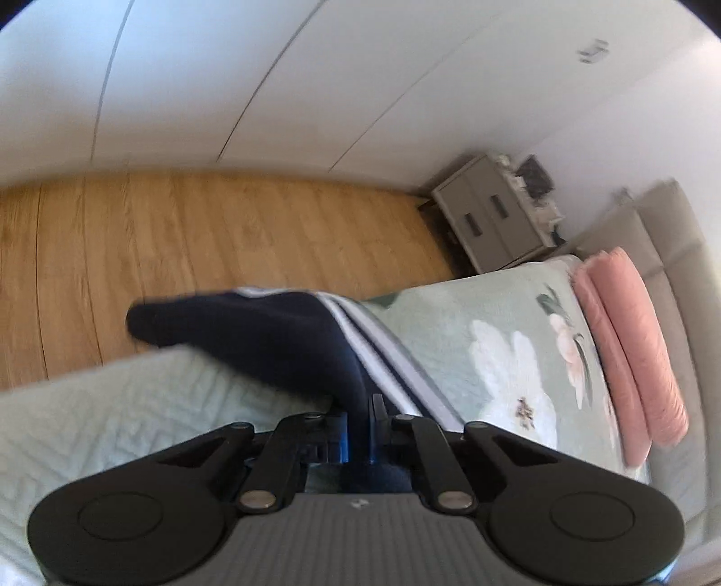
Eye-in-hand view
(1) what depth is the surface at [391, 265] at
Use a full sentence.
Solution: From where the picture was taken, the surface at [391, 265] is about 120 cm away.
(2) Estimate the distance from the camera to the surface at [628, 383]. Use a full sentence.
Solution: The surface at [628, 383] has a depth from the camera of 65 cm.
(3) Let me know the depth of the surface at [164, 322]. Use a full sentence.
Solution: The photo places the surface at [164, 322] at a depth of 15 cm.
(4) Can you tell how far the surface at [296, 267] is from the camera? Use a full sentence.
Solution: The depth of the surface at [296, 267] is 94 cm.
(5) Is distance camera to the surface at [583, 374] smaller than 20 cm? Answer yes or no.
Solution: no
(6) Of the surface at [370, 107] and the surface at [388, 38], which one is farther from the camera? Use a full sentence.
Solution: Between the surface at [388, 38] and the surface at [370, 107], the one lying at greater depth is the surface at [370, 107].
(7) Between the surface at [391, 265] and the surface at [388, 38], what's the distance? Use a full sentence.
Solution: The straight-line distance between the surface at [391, 265] and the surface at [388, 38] is 78 cm.
